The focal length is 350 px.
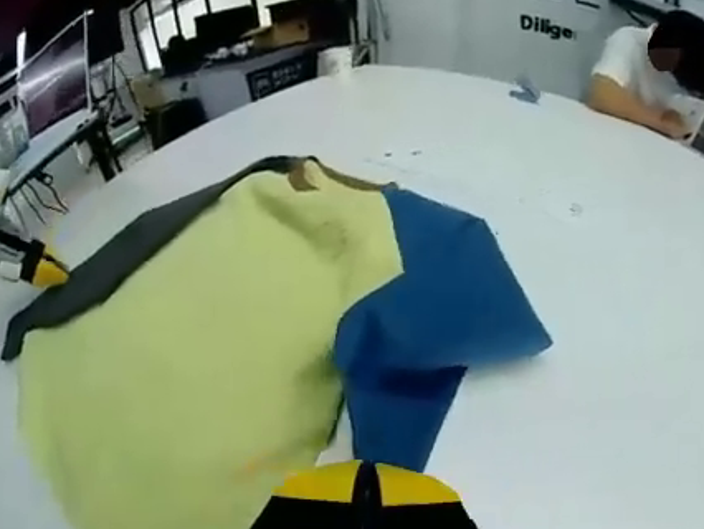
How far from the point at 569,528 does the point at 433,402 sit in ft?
0.319

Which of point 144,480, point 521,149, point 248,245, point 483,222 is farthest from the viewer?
point 521,149

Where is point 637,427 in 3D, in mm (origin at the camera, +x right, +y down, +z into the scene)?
(159, 84, 129)

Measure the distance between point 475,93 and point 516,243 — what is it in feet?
1.421

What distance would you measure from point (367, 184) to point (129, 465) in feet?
0.966

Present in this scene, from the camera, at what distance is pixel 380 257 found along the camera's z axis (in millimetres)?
229

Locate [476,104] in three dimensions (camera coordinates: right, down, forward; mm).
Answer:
(197, -262, 498)

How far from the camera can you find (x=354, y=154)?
0.389 m

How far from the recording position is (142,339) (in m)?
0.223

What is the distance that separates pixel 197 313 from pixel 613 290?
303mm

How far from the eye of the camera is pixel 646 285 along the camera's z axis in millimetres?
199

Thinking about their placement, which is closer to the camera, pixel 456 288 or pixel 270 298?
pixel 456 288

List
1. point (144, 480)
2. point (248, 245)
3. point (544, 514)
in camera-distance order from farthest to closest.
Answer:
point (248, 245) → point (144, 480) → point (544, 514)

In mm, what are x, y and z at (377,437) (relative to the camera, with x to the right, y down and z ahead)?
(12, 78, 144)

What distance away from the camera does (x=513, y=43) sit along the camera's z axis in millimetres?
1795

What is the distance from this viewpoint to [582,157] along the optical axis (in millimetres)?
349

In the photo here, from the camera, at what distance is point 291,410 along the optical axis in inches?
6.71

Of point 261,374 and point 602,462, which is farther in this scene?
point 261,374

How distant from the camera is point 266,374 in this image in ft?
0.622

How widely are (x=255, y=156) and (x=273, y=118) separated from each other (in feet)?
0.531

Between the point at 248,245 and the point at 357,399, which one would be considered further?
the point at 248,245

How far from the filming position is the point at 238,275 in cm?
25.7

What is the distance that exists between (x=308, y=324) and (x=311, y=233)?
0.285 feet
